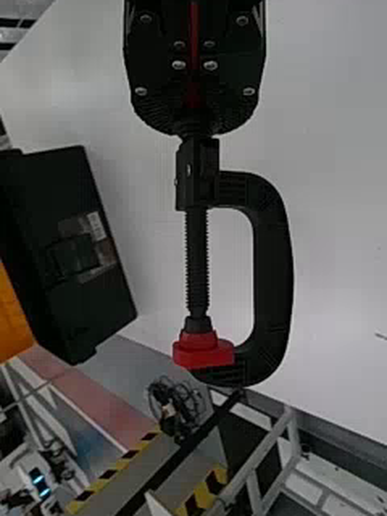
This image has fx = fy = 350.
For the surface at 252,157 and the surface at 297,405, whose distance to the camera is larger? The surface at 297,405
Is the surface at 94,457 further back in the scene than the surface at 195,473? Yes
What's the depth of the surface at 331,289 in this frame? 36.0 cm
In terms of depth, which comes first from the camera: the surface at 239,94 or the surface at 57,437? The surface at 239,94
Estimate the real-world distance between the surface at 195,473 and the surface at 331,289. 247.2 cm
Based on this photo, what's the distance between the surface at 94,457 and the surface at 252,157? 567.4 cm
